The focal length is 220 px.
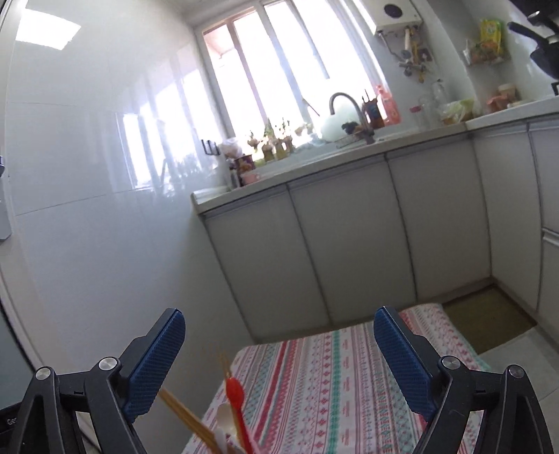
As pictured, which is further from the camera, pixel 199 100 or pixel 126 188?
pixel 199 100

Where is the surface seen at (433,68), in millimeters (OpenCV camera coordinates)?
(984, -1074, 1123)

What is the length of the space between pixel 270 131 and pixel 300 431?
5.159 feet

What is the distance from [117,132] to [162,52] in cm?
71.6

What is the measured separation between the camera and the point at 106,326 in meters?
0.487

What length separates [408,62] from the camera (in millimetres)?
1134

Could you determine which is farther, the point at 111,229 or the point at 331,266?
the point at 331,266

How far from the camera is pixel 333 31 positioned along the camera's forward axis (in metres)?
1.337

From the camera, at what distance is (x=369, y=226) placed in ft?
3.293

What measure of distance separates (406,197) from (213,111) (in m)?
1.278

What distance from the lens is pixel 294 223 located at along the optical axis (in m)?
1.043

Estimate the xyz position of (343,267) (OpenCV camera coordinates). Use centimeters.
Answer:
(27.1, 14.1, 106.0)

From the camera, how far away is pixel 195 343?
31.38 inches

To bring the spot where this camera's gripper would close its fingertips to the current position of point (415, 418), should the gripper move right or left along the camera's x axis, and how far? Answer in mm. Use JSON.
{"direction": "right", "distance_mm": 241}

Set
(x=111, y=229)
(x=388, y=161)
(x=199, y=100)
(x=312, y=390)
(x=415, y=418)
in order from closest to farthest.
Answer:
(x=415, y=418)
(x=312, y=390)
(x=111, y=229)
(x=388, y=161)
(x=199, y=100)

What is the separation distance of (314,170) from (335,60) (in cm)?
107.7

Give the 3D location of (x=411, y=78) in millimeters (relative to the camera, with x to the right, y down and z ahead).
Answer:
(836, -1008, 1214)

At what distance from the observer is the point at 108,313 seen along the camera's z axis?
50.9 centimetres

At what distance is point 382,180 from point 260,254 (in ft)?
1.992

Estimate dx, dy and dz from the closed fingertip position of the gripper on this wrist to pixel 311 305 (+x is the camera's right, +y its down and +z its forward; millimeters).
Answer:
(137, 288, 995)

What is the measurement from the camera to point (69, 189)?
464mm

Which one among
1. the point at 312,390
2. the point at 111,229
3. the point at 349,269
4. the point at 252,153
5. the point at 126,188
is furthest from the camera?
the point at 252,153

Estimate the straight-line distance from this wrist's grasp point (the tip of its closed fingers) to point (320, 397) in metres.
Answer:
0.458

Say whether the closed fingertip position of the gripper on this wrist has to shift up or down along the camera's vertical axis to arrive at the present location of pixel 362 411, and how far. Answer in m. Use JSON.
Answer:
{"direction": "down", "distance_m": 0.306}

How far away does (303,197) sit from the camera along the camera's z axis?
1012 mm

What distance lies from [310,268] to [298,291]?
0.127m

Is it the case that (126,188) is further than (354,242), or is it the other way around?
(354,242)
